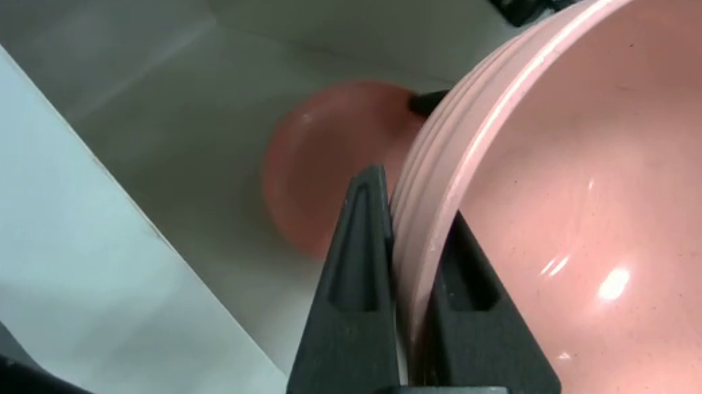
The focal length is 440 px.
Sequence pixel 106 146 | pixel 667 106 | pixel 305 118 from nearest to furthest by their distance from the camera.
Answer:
pixel 667 106 < pixel 305 118 < pixel 106 146

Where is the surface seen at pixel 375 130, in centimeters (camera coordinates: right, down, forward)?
(2.4, -6.4, 43.3)

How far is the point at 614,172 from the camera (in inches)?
7.14

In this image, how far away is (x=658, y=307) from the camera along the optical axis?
7.25 inches

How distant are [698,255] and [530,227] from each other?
7.5 cm

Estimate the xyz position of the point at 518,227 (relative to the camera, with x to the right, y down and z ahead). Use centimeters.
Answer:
(6.9, 1.2, 17.8)

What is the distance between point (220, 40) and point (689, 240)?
0.689m

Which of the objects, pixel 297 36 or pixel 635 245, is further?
pixel 297 36

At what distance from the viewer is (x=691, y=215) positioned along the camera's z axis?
181mm

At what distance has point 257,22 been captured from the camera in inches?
26.91

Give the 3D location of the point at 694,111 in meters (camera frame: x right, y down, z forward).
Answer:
(0.133, -0.033, 0.166)

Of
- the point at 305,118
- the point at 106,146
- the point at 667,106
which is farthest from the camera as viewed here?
the point at 106,146

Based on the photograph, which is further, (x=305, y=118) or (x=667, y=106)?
(x=305, y=118)

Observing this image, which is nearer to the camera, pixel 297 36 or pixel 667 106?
pixel 667 106

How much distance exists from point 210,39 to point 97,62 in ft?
0.580

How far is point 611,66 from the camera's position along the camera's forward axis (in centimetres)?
15.1

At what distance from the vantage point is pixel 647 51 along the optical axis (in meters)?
0.147

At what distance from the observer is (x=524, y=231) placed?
17.9cm

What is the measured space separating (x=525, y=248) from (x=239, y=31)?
66.0 cm

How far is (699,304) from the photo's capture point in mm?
181

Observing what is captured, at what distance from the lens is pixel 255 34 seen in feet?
2.312

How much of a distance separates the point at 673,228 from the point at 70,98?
668 mm

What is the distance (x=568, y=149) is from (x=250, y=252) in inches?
11.88
